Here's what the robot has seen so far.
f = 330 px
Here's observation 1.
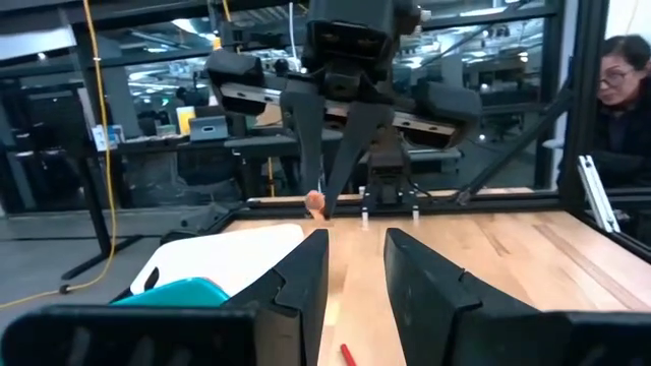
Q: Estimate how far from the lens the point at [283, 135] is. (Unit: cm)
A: 120.8
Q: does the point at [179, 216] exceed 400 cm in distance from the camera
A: no
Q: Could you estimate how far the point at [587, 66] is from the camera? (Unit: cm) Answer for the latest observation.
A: 58.9
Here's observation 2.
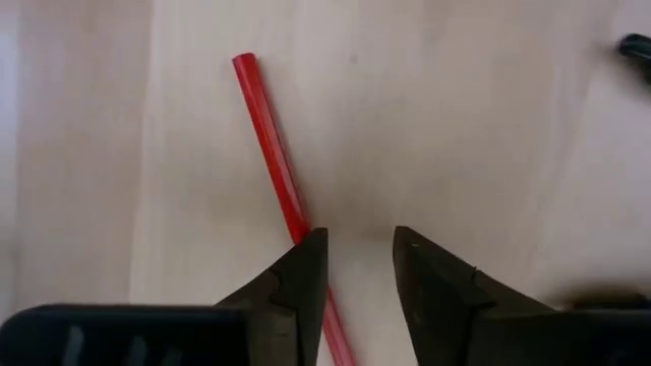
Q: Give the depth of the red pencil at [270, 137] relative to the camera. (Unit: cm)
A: 10.8
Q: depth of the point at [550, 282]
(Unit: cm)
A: 10.9
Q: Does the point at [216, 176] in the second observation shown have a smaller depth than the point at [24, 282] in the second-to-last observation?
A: yes
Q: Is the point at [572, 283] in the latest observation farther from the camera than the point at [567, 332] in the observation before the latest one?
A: yes
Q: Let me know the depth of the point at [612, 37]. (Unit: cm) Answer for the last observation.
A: 9.6
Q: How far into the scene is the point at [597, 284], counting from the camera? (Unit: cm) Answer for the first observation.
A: 42.1
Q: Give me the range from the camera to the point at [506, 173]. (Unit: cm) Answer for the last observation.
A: 10.5
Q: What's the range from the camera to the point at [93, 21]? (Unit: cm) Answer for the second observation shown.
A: 11.0
